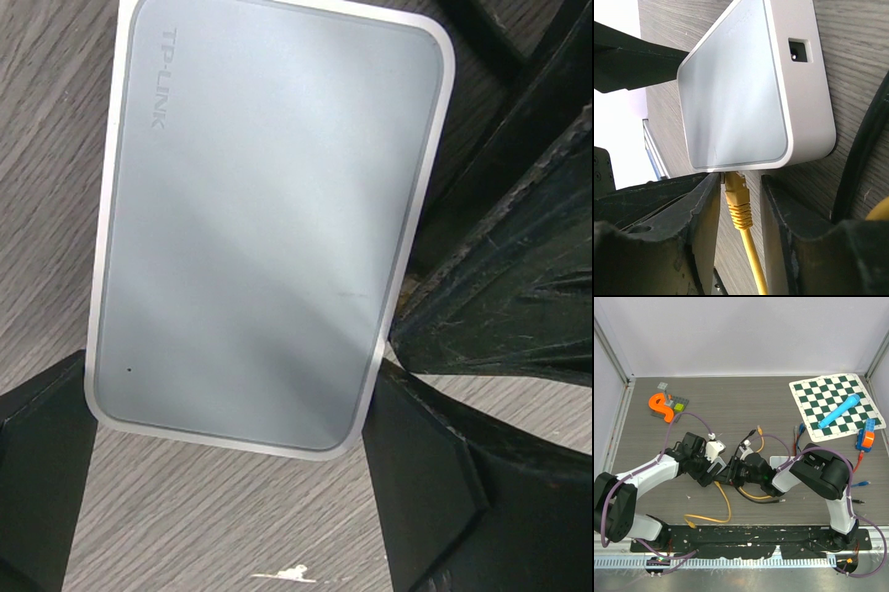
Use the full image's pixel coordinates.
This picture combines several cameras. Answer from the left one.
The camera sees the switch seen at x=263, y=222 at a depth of 5 inches.
